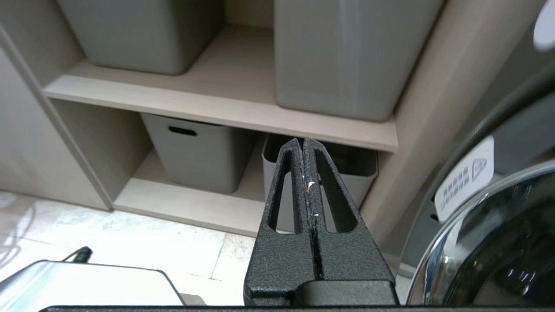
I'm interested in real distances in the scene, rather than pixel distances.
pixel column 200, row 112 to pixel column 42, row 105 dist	34.1 centimetres
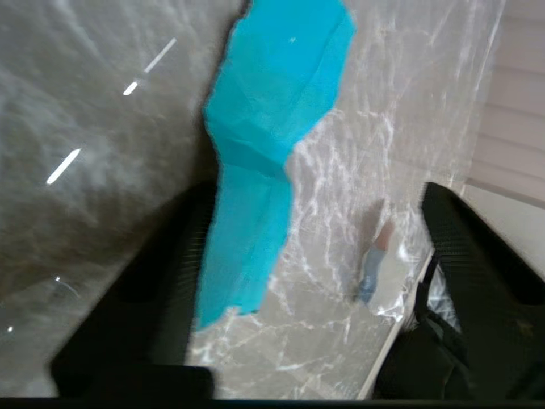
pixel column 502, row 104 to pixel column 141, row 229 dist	64.5 centimetres
